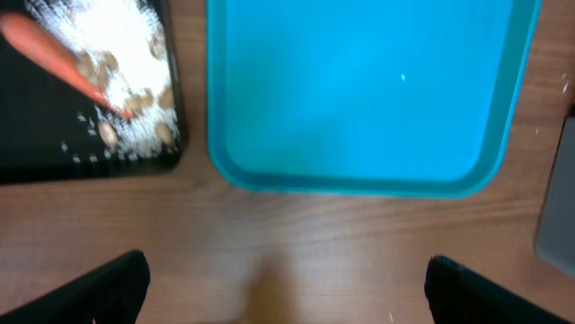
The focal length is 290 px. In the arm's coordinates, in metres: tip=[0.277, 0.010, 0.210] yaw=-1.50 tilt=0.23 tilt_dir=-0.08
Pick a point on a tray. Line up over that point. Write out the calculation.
Tray: at (364, 88)
Spot straight below the gripper: (280, 148)
Gap right in the picture ~ 0.084 m
Gap up in the picture ~ 0.061 m
Picture right, in the arm's axes = (cos(yaw), sin(yaw)) = (cos(-1.50), sin(-1.50)) = (0.071, -0.997)
Picture up, in the arm's axes = (-sin(yaw), cos(yaw)) = (0.997, 0.071)
Move = gap right * picture right + gap up * picture up = 0.084 * (0.071, -0.997) + 0.061 * (0.997, 0.071) = (0.067, -0.079) m
New position = tip + move = (0.277, 0.010) + (0.067, -0.079) = (0.344, -0.069) m
Distance to move = sqrt(0.067**2 + (-0.079)**2) = 0.104 m
Lined up to begin with (within 0.02 m)? 0.104 >= 0.02, so no
